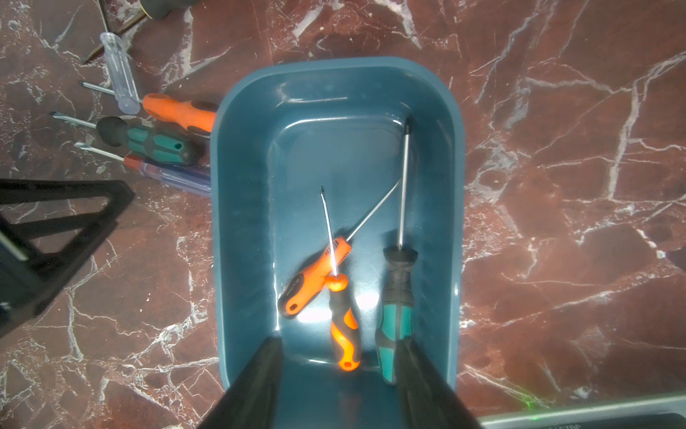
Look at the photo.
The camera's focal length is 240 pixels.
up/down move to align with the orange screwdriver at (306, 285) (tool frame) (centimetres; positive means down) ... 6
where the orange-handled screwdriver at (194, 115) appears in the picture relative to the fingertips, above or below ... above
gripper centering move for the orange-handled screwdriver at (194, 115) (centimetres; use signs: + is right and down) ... (-12, -6)
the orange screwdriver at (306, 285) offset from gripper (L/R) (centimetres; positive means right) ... -3
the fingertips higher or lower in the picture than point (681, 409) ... higher
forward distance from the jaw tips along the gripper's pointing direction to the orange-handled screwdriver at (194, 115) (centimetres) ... 15
